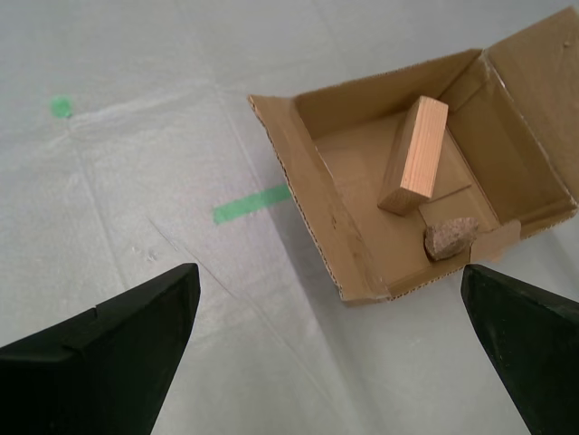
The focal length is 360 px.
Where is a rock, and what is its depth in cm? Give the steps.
Location: (447, 237)
Opposite edges: (425, 245), (476, 230)
Size in pixels = √((476 − 425)² + (245 − 230)²) = 53 px
Actual size ≈ 6.4 cm
Depth = focal length × actual size ÷ size in pixels = 360 × 6.4 ÷ 53 = 43.5 cm
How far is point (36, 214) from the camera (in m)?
0.361
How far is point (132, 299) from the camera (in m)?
0.078
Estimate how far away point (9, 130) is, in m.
0.383
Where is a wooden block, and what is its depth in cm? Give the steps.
Location: (414, 154)
Opposite edges: (400, 215), (429, 98)
Size in pixels = √((429 − 400)² + (215 − 98)²) = 121 px
Actual size ≈ 14.0 cm
Depth = focal length × actual size ÷ size in pixels = 360 × 14.0 ÷ 121 = 41.7 cm
